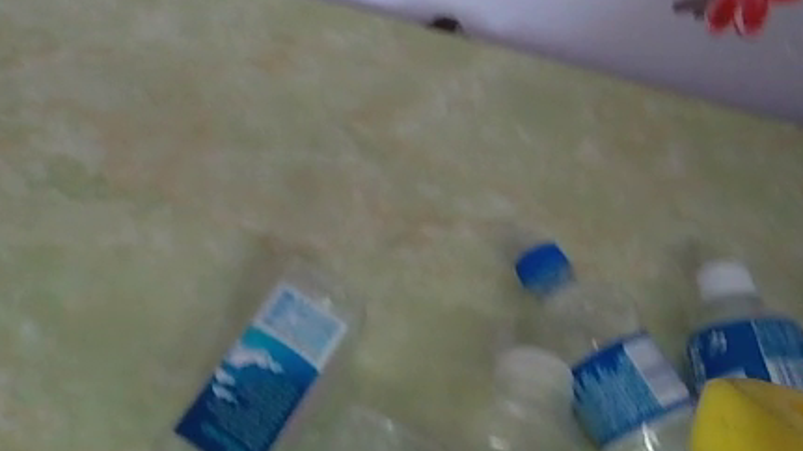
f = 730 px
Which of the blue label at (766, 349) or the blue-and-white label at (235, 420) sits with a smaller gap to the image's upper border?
the blue label
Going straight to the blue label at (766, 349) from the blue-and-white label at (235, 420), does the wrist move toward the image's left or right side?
right
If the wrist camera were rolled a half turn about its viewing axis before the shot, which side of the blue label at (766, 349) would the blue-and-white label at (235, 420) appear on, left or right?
right
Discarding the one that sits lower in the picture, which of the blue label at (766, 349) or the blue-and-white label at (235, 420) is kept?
the blue label
